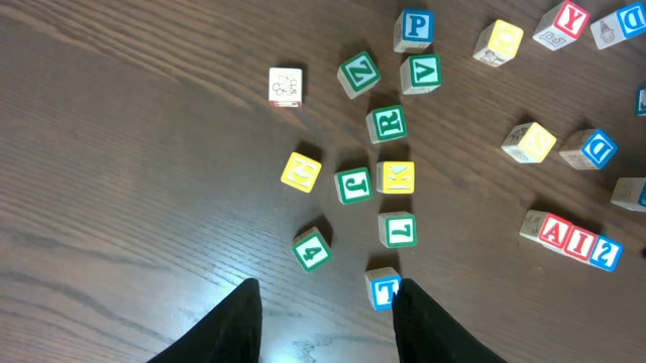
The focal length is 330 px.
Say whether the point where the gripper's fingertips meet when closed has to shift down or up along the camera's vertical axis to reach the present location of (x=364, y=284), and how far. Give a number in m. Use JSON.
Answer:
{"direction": "down", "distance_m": 0.075}

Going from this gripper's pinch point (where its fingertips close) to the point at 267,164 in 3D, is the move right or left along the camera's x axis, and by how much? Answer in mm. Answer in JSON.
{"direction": "left", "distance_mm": 57}

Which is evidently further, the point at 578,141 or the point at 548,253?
the point at 548,253

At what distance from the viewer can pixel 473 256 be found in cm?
35.1

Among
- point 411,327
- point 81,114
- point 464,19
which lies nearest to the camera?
point 411,327

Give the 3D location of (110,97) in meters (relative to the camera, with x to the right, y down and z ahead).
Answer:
(-0.212, -0.084, 0.321)

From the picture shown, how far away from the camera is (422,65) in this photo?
31.0 cm

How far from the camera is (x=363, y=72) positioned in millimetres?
307

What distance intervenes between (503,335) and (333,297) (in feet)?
0.63

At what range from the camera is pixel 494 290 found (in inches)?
13.95

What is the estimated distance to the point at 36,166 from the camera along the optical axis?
318 mm

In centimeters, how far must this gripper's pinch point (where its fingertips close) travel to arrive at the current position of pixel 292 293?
26.0

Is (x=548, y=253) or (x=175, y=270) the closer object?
(x=175, y=270)

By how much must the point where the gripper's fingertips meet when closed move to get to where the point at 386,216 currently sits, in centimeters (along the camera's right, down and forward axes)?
(6.1, 0.0, 22.7)

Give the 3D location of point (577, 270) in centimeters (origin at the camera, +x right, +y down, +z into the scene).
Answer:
(28.0, 9.9, 36.0)

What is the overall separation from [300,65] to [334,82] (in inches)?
1.53

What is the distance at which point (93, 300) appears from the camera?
1.069ft

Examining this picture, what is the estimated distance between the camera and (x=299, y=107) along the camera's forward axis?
0.33 meters

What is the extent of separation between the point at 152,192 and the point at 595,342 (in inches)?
19.90

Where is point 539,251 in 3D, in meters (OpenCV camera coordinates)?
(0.235, 0.077, 0.356)

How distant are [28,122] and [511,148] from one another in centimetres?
48.1

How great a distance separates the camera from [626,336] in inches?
14.42

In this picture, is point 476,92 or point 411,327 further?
point 476,92

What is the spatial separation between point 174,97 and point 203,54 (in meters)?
0.05

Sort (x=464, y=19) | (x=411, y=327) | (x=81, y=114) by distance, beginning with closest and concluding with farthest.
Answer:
1. (x=411, y=327)
2. (x=81, y=114)
3. (x=464, y=19)

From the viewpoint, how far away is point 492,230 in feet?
1.16

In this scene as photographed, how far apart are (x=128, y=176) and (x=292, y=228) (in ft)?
0.56
